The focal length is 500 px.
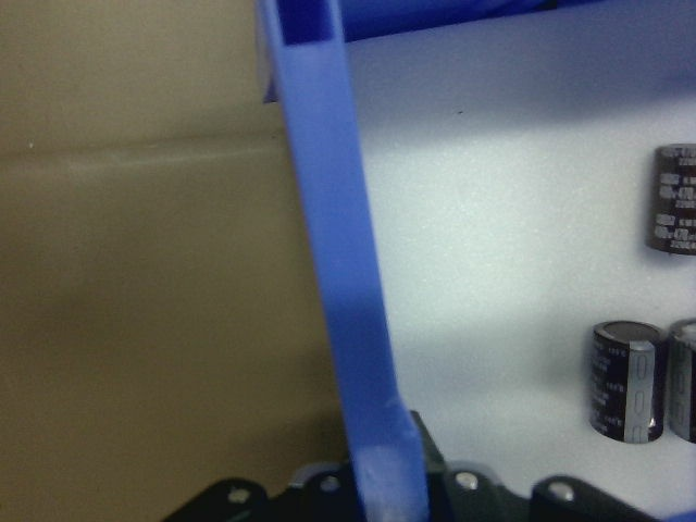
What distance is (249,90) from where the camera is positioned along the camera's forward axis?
9.95 inches

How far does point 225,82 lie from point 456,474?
21.2 centimetres

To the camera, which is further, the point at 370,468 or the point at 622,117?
the point at 622,117

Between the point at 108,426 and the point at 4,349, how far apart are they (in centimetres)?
6.8

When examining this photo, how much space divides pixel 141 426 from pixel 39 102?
179mm

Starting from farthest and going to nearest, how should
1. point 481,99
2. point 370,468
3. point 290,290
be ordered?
point 290,290
point 481,99
point 370,468

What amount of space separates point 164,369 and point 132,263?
0.061 meters

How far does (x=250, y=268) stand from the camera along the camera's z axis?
0.272 m

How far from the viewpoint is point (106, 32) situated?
0.240 meters

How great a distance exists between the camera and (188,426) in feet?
0.942

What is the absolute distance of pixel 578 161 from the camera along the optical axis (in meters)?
0.241

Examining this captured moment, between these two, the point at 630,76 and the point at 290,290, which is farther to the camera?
the point at 290,290

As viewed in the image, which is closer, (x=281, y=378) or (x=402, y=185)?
(x=402, y=185)

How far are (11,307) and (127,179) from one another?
9.2 cm

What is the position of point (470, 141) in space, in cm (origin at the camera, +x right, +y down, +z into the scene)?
(5.6, -5.6, 23.7)

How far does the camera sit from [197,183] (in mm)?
259

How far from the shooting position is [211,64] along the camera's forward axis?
24.8 cm

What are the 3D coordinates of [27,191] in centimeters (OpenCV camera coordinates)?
(-16.3, -3.4, 25.1)

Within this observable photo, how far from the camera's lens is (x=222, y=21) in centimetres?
24.5

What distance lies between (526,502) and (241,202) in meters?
0.202

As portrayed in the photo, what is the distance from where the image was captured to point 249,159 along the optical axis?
0.852ft

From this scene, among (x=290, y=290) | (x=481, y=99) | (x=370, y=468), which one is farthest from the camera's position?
(x=290, y=290)

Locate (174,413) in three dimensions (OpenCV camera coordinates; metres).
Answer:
(-0.101, 0.087, 0.284)
